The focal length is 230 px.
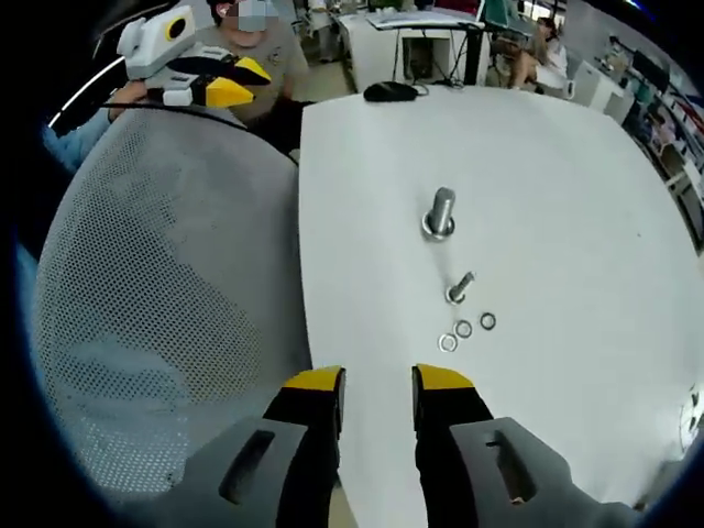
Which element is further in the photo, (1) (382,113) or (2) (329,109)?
(2) (329,109)

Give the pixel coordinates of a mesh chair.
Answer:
(143, 297)

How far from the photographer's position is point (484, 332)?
20.9 cm

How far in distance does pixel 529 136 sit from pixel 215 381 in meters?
0.60

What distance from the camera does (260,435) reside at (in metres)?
0.05

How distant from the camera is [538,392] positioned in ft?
0.56

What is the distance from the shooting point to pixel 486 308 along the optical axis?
219 mm

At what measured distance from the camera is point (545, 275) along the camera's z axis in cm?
22.1

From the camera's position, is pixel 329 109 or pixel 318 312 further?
pixel 329 109

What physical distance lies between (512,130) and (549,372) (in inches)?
16.54

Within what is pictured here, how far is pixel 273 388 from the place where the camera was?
20.9 centimetres

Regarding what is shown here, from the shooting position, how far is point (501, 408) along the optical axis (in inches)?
6.83

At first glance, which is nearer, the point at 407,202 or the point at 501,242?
the point at 501,242

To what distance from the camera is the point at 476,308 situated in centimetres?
22.0

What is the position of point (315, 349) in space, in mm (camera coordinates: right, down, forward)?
(-53, 88, 225)

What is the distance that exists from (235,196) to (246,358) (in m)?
0.18

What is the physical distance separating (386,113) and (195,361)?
1.559 ft

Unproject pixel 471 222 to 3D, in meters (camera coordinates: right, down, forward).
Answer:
(0.128, -0.051, 0.261)
